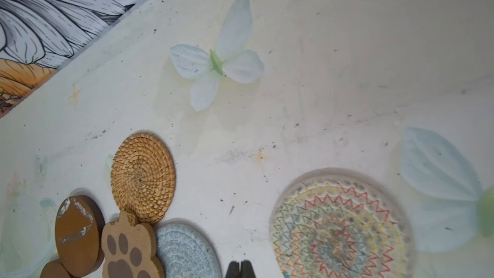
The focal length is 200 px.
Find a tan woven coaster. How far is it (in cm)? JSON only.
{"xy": [142, 176], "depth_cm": 25.4}
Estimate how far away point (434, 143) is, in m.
0.142
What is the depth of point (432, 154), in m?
0.142
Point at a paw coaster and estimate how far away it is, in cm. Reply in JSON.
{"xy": [132, 271], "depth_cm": 25.3}
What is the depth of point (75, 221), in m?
0.299
